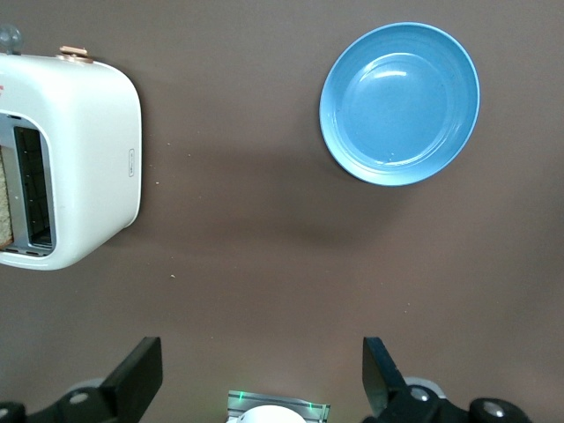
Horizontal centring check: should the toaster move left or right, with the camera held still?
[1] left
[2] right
[2]
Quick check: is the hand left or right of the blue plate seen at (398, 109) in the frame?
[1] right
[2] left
[2]
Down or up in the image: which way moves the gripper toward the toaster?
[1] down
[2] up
[2]
